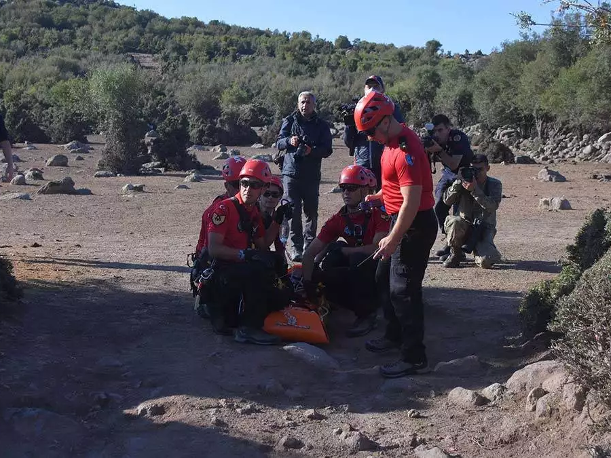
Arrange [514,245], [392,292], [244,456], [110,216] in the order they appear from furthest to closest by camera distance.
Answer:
[110,216], [514,245], [392,292], [244,456]

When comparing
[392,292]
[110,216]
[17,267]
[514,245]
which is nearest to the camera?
[392,292]

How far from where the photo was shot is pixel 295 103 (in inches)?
1734

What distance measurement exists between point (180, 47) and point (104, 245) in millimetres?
68695

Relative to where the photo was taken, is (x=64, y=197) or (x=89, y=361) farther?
(x=64, y=197)

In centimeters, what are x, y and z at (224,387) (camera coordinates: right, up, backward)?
(-49, -96, -500)

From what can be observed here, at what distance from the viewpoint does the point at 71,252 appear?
9.84 metres

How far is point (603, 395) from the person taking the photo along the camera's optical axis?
394 cm

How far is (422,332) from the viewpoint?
17.5ft

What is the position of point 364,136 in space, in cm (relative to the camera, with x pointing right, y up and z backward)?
(60, 95, -843)

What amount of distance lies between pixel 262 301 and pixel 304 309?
380 mm

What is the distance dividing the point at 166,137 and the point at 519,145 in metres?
16.2

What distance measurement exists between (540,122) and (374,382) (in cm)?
2929

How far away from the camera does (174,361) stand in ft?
17.9

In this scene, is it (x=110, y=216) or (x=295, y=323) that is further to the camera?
(x=110, y=216)

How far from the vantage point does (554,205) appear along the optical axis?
576 inches

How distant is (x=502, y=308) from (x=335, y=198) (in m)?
9.55

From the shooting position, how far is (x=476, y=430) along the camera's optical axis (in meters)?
4.32

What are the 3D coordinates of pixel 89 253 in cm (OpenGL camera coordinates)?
(-255, -29, -980)

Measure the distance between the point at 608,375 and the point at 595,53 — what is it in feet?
84.1

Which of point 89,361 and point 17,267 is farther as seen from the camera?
point 17,267

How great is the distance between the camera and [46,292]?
284 inches

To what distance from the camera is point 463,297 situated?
7379 millimetres
